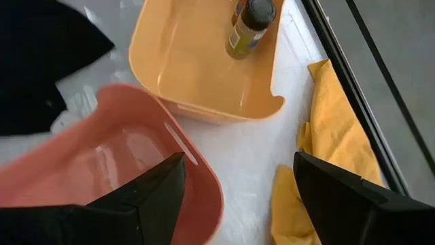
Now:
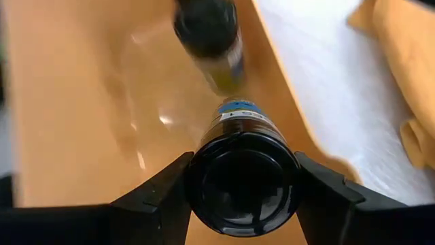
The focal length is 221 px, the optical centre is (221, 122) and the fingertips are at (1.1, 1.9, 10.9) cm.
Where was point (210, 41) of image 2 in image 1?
[254, 17]
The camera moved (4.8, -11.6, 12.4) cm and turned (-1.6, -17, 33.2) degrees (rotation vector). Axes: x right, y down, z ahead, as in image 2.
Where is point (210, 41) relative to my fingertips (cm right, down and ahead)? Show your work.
In image 1: (254, 17)
Lens distortion: small
Without the rotation = (254, 17) rotated by (1.6, 17, -33.2) degrees = (251, -16)
Parallax in y = -16 - 41 = -57 px
Pixels from centre = -16 - 122 = -138 px
Depth = (focal length * move down - pixels from centre * move ahead) / parallax = (221 * (-11.6) - (-138) * 12.4) / (-57) = (-2563.6 - (-1711.2)) / (-57) = -852.4 / (-57) = 15.0 cm
Right of the camera = (x - centre x) * depth / focal length = (210 - 221) * 15.0 / 221 = -0.7 cm
Down from the camera = (y - centre y) * depth / focal length = (41 - 122) * 15.0 / 221 = -5.5 cm
Offset = (right, down, depth) - fingertips = (-0.7, -5.5, 15.0) - (1.1, 1.9, 10.9) = (-1.8, -7.4, 4.1) cm
Between the fingers? no
